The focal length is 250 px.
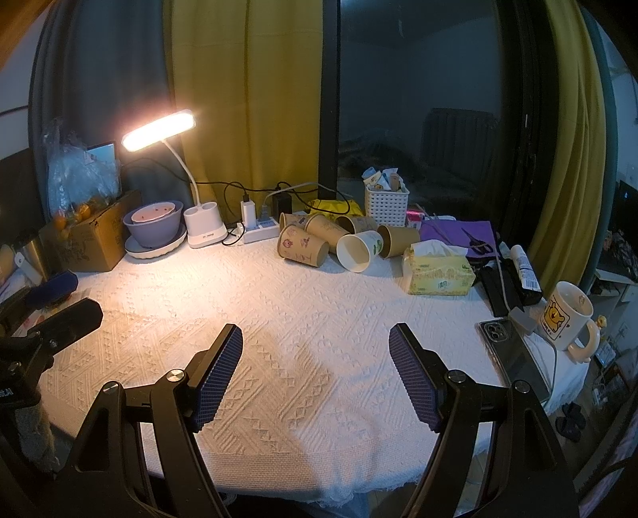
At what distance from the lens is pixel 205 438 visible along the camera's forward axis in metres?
0.195

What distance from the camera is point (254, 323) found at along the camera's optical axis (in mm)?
353

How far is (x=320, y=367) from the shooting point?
11.44 inches

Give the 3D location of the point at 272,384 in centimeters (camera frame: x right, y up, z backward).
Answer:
(-5.2, -14.8, -26.6)

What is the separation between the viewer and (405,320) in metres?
0.355

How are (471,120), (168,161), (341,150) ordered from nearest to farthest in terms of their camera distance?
(168,161) → (341,150) → (471,120)

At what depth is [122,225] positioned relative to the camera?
19.11 inches

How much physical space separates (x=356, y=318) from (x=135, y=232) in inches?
20.42

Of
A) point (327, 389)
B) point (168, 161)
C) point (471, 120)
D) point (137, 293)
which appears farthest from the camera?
point (471, 120)

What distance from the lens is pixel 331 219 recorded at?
1.870 feet

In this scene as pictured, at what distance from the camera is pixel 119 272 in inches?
17.18

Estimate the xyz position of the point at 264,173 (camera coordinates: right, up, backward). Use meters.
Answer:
(-0.127, 0.217, -0.572)

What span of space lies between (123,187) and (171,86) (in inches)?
12.54

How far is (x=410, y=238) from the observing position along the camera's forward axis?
482mm

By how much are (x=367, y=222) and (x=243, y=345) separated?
14.55 inches

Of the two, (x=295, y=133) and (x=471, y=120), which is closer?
(x=295, y=133)

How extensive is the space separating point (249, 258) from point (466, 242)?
1.615 feet

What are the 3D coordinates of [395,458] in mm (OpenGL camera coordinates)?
(82, -202, -182)

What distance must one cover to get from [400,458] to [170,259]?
22.39 inches

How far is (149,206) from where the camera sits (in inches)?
21.35

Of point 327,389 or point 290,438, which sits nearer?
point 290,438

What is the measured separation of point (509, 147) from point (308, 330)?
110.3cm

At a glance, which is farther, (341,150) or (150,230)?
(341,150)
